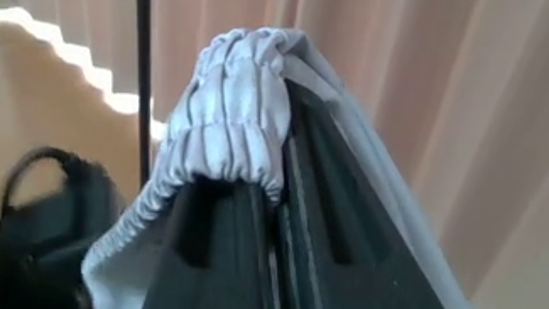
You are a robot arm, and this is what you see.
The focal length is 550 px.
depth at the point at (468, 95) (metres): 0.88
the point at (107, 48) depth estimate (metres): 1.38
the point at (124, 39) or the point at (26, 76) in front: point at (124, 39)
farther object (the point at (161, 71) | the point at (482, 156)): point at (161, 71)
